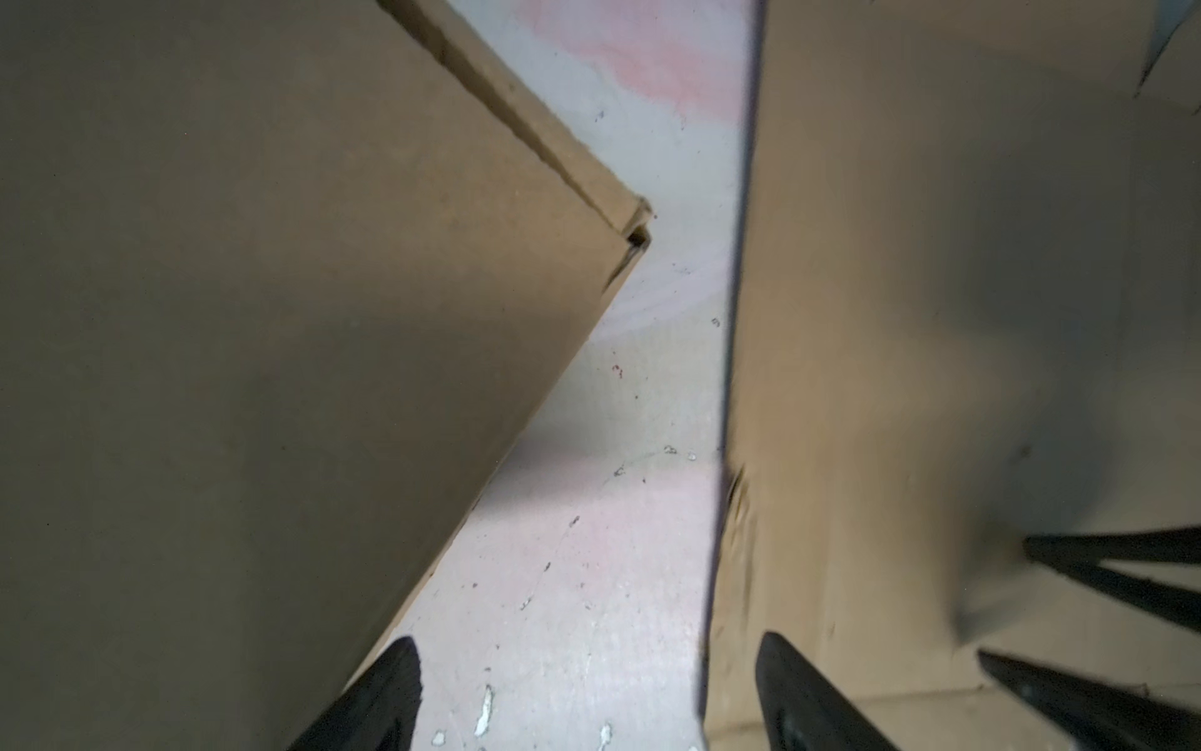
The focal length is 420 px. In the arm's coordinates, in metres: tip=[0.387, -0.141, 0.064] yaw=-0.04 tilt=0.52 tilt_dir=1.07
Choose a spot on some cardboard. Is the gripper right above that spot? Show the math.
Cardboard: at (314, 264)
Spot straight below the gripper: (541, 566)
Gap right in the picture: about -0.069 m
Gap up in the picture: about 0.091 m
Picture right, in the arm's axes = (cos(yaw), sin(yaw)) = (cos(-0.04), sin(-0.04)) = (0.999, -0.040)
Picture up, in the arm's axes = (-sin(yaw), cos(yaw)) = (0.040, 0.999)
Move = gap right * picture right + gap up * picture up = -0.069 * (0.999, -0.040) + 0.091 * (0.040, 0.999) = (-0.065, 0.094) m
Target = tip + move = (0.387, -0.141) + (-0.065, 0.094) = (0.322, -0.047) m
Distance to move = sqrt((-0.065)^2 + 0.094^2) = 0.114 m
Lined up (within 0.02 m)? 0.114 >= 0.02, so no
